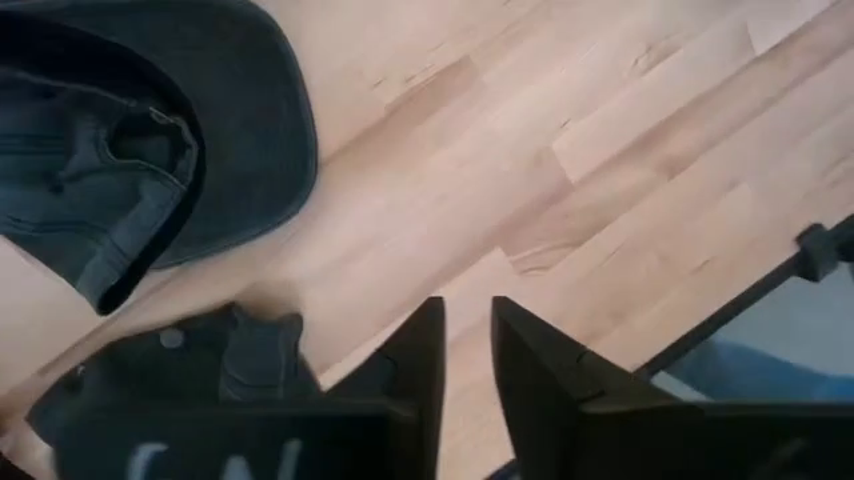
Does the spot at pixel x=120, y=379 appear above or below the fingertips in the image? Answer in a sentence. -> The spot at pixel x=120, y=379 appears below the fingertips in the image.
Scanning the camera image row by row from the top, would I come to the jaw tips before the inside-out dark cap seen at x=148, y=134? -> No.
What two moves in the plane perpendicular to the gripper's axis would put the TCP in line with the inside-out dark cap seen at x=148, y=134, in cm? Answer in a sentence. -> To center the inside-out dark cap seen at x=148, y=134 on the tool axis, the gripper moves 19.4 centimeters to the left and 2.8 centimeters up.
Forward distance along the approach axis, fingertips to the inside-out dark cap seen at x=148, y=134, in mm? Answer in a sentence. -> The remaining forward travel before the fingers are even with the inside-out dark cap seen at x=148, y=134 is 188 millimeters.
